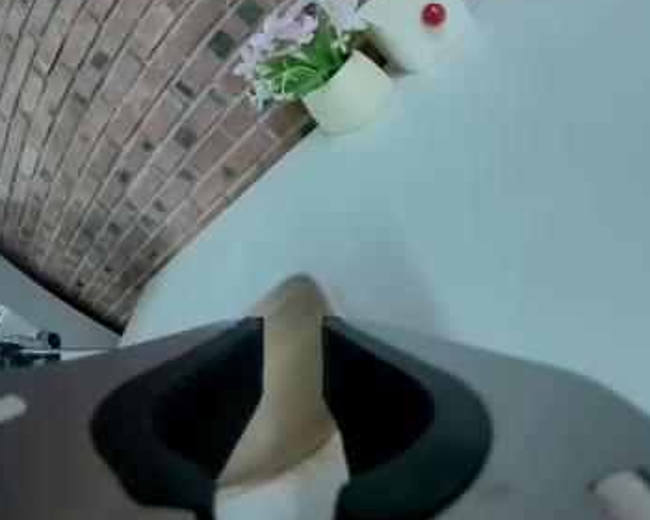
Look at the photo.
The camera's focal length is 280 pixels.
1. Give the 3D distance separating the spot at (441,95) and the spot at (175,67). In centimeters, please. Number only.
42.8
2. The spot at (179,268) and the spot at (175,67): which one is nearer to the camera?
spot at (175,67)
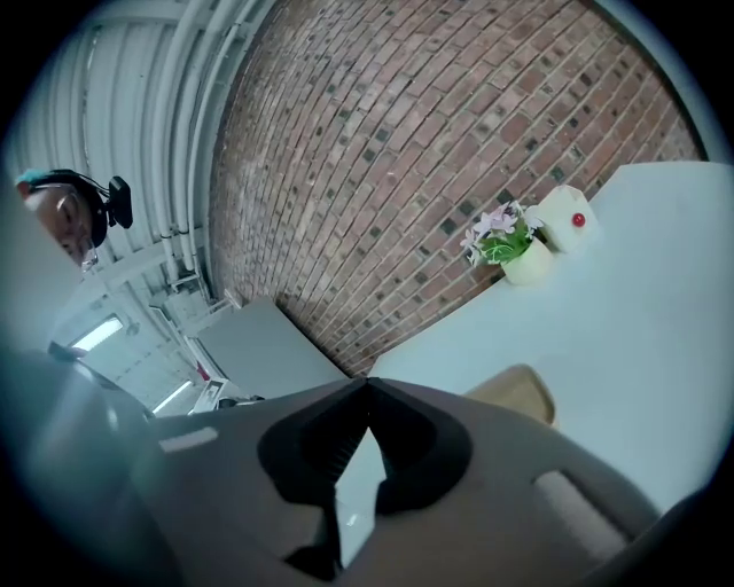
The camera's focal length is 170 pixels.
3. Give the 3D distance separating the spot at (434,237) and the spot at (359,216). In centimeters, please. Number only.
26.5
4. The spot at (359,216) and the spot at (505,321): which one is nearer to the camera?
spot at (505,321)
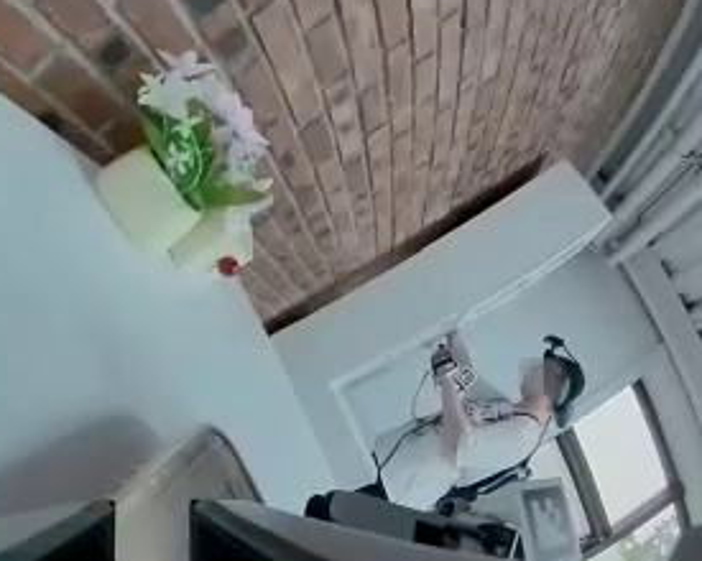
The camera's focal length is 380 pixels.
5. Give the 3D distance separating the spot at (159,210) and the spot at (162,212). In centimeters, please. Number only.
0.4
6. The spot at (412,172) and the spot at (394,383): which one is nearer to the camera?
spot at (412,172)
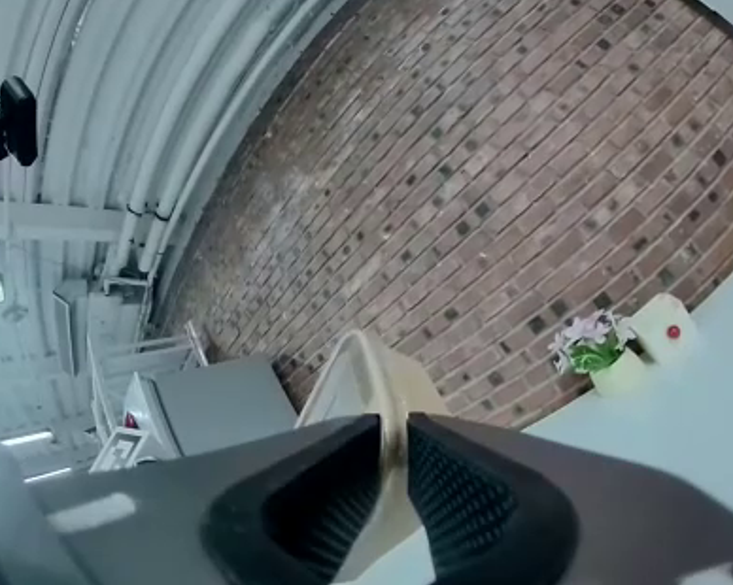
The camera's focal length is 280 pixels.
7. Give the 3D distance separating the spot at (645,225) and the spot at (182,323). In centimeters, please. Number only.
242.0
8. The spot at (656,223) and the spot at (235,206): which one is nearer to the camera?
spot at (656,223)
